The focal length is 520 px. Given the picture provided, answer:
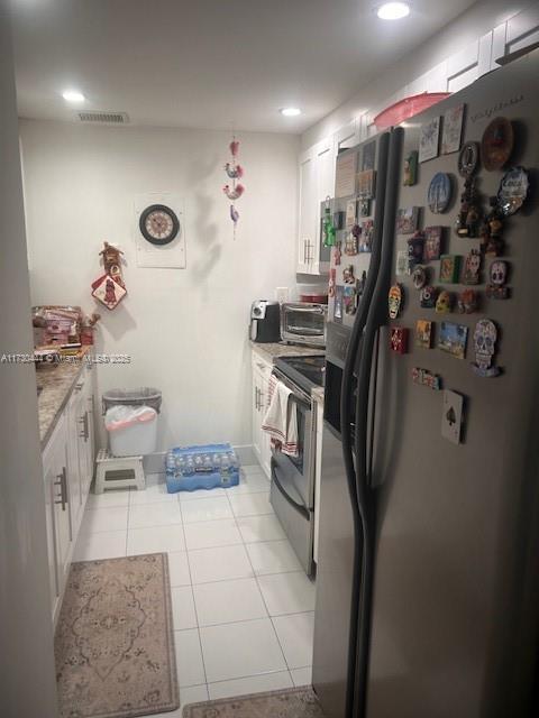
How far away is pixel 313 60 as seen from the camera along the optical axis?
2.37m

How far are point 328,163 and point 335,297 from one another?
1921 millimetres

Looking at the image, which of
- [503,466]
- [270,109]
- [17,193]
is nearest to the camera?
[503,466]

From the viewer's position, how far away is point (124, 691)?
195 centimetres

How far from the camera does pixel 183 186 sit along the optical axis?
146 inches

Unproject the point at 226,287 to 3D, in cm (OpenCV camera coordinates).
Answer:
(-33, -54, 393)

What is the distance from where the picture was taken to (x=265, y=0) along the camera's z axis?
1812mm

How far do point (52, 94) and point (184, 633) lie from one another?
289 cm

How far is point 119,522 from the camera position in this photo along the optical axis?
3.23 meters

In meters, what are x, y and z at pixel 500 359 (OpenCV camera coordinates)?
(0.40, 0.00, 0.91)

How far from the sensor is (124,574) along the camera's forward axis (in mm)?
2670

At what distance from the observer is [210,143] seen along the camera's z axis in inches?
146

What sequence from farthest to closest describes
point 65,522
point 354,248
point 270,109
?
point 270,109 → point 65,522 → point 354,248

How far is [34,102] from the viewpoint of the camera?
307 cm

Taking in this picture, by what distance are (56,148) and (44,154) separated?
9 centimetres

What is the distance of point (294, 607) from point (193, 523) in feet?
3.29

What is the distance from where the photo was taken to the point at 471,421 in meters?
1.00

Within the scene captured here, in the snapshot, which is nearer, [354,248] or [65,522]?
[354,248]

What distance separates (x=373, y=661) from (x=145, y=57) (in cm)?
254

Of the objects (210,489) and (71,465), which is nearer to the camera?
(71,465)

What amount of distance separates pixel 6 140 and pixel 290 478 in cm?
221

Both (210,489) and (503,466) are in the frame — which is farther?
(210,489)

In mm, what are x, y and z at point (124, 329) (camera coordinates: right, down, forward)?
(-1063, -218, 3793)
